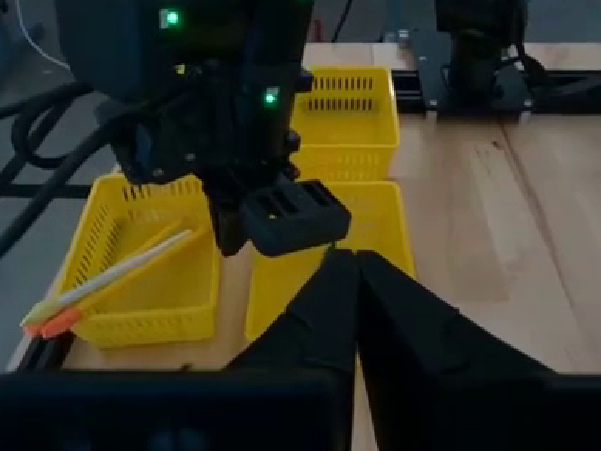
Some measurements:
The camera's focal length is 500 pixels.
### How much farther forward along the approach axis is the yellow bin at <370, 196> than the fingertips? No need to be exact. Write numbers in words.
thirty centimetres

### What's the sideways correction so the jaws line up with the yellow bin at <370, 196>? No need to be exact. Write numbers in words.
right: three centimetres

